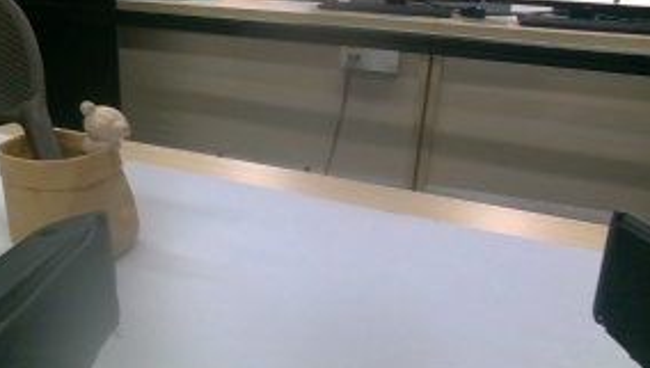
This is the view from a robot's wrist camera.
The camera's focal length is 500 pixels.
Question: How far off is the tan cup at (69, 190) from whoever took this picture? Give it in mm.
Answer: 305 mm.

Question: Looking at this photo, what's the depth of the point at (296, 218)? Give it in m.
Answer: 0.411 m.

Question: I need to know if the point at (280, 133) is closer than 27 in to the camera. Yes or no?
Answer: No.

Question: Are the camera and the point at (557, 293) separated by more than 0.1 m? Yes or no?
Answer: Yes.

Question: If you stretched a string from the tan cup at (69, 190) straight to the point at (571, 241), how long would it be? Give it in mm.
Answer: 406 mm.

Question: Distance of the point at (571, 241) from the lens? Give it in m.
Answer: 0.446 m.

